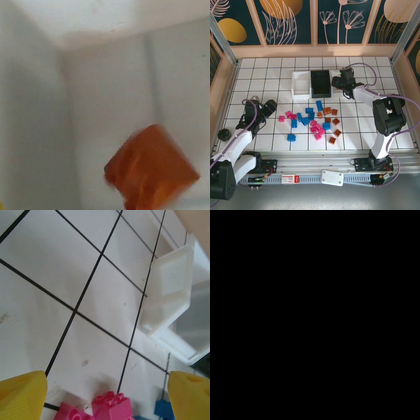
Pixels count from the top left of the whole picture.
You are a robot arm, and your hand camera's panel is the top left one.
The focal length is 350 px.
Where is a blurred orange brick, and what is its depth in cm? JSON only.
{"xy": [151, 170], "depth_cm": 16.0}
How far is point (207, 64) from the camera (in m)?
0.191
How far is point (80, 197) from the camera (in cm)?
18.8
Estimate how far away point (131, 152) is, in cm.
16.5
